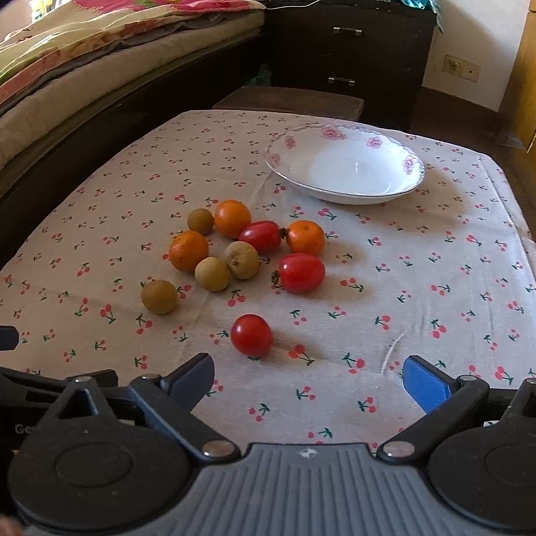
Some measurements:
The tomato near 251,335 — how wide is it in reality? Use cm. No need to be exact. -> Approx. 3 centimetres.
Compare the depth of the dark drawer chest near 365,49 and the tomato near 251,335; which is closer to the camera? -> The tomato.
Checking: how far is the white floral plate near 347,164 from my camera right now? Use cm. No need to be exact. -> Approx. 36 centimetres.
